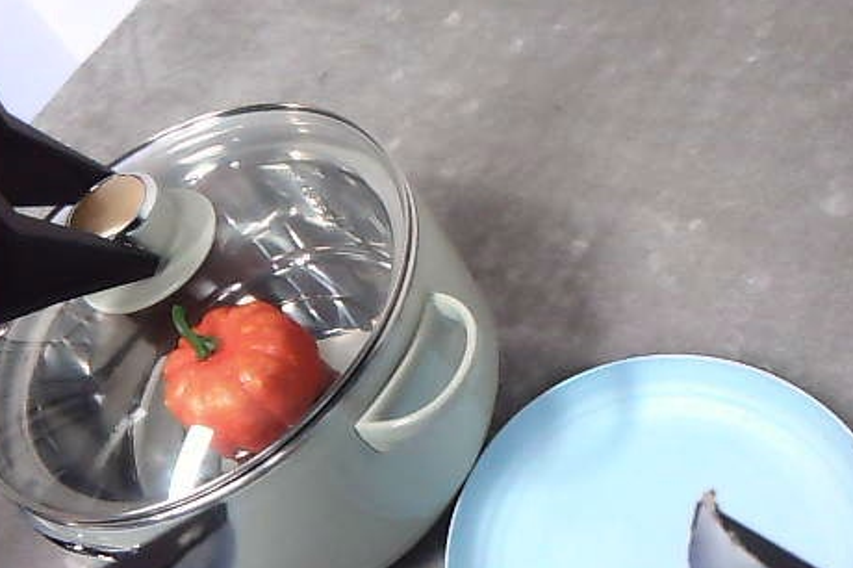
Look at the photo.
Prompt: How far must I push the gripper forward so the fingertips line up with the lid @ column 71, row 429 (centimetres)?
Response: Close to 26.8 centimetres.

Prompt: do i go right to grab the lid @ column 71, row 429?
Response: No.

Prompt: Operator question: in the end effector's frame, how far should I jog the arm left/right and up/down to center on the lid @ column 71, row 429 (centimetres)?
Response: Move 19.7 centimetres left and 11.2 centimetres down.

